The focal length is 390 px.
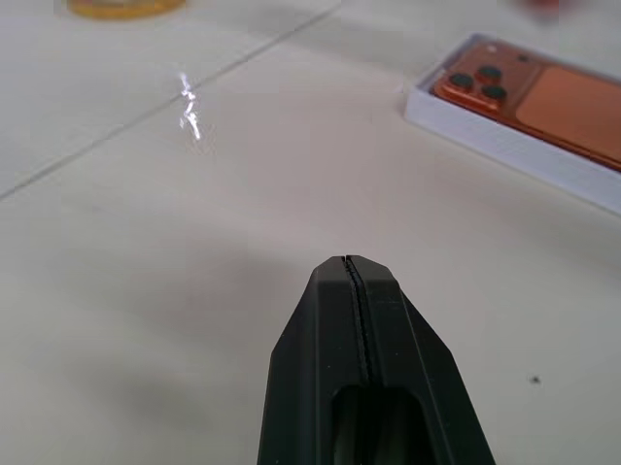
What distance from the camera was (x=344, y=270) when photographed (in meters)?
0.08

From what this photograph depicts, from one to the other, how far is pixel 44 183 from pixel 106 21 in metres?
0.20

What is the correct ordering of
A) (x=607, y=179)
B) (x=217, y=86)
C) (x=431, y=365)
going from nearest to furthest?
(x=431, y=365), (x=607, y=179), (x=217, y=86)

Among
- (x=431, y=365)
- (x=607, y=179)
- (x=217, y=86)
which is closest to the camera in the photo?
(x=431, y=365)

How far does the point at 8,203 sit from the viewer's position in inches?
7.94

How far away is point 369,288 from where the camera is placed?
2.93 inches

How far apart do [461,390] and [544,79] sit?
24.8 cm

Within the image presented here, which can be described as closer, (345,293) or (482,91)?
(345,293)

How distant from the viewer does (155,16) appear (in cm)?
33.2

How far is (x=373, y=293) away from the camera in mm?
73

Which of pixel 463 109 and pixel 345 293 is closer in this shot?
pixel 345 293

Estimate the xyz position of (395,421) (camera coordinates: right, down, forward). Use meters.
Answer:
(0.013, 0.030, 0.059)

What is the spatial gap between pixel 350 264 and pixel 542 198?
6.72 inches

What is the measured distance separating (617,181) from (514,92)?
7.6cm

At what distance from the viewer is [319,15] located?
0.33 m

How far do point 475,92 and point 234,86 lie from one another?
158 mm

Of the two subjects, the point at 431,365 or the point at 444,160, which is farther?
the point at 444,160

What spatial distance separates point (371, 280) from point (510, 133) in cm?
17.8

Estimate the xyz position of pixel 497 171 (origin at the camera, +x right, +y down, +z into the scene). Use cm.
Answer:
(10.8, -3.6, 22.1)

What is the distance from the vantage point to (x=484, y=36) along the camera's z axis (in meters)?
0.27

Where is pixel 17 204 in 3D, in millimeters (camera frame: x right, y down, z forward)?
(-157, -15, 202)

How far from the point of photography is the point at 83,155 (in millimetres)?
225

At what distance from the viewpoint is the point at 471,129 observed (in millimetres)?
223
